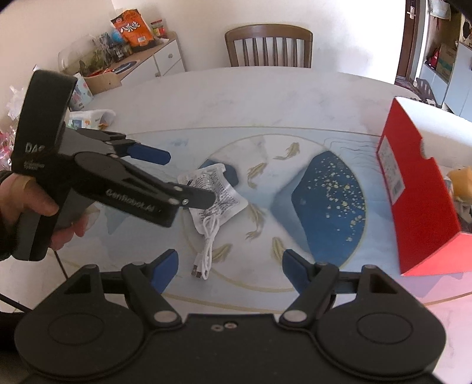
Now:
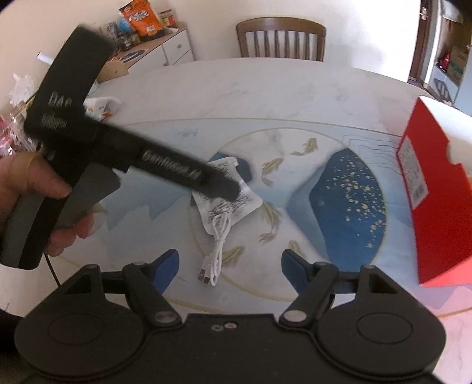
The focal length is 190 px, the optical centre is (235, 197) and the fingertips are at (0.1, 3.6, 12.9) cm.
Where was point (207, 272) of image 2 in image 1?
[199, 268]
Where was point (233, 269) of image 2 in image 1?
[222, 264]
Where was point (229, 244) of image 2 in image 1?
[218, 242]
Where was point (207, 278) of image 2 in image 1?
[199, 273]
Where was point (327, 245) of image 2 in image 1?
[308, 241]
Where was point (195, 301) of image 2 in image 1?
[189, 294]
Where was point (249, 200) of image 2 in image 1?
[236, 202]
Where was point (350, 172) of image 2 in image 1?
[331, 173]
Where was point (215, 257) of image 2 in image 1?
[206, 254]
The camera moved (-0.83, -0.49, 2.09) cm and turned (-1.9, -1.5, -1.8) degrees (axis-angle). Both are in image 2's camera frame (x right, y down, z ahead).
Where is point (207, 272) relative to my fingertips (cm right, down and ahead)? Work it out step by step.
Same point in image 1: (199, 268)
Lens distortion: too large to triangulate
Depth by eye: about 17.2 cm
Right of the camera: about -2.7 cm
Down from the camera: about 7.3 cm
Offset = (right, down, depth) - fingertips = (-2.7, 7.3, 17.2) - (0.1, 3.6, 12.9) = (-2.8, 3.7, 4.3) cm
Between the fingers? no
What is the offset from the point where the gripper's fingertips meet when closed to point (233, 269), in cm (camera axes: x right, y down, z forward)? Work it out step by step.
Same point in image 1: (222, 264)
Lens distortion: too large to triangulate
Depth by eye: about 17.6 cm
Right of the camera: about -0.1 cm
Down from the camera: about 7.1 cm
Offset = (right, down, depth) - fingertips = (-0.1, 7.1, 17.6) - (0.1, 3.6, 12.9) = (-0.2, 3.5, 4.7) cm
Between the fingers? no
